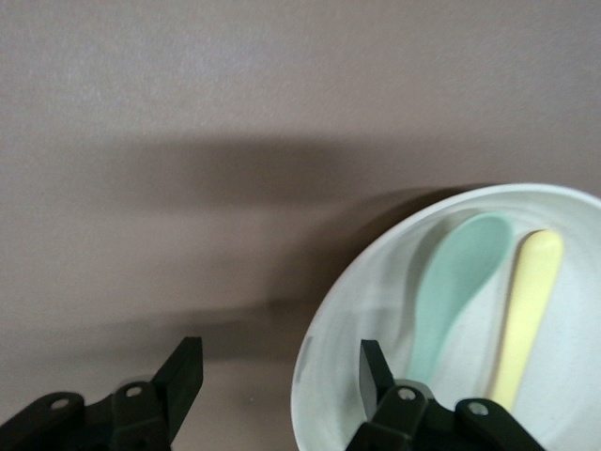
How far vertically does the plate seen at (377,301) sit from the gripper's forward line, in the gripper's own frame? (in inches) Jog 1 inch up.
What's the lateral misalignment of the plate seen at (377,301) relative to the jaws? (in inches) It comes to 2 inches right.
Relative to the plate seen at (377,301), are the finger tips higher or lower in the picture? In the picture, the finger tips appear lower than the plate seen at (377,301).
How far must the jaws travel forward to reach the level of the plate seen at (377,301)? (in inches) 1 inch more.
